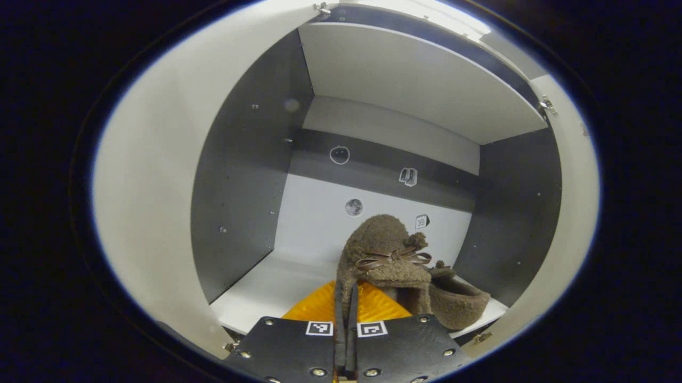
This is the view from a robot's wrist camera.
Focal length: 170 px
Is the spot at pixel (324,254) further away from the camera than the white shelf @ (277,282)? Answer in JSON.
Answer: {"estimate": true}
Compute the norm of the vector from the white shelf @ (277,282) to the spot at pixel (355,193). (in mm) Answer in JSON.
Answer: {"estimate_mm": 306}
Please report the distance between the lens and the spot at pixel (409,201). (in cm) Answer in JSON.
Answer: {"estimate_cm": 45.9}
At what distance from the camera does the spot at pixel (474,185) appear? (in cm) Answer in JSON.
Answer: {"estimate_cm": 48.0}
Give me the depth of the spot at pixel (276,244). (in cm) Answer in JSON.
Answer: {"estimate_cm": 43.1}
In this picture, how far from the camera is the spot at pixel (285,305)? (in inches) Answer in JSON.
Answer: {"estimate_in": 9.0}
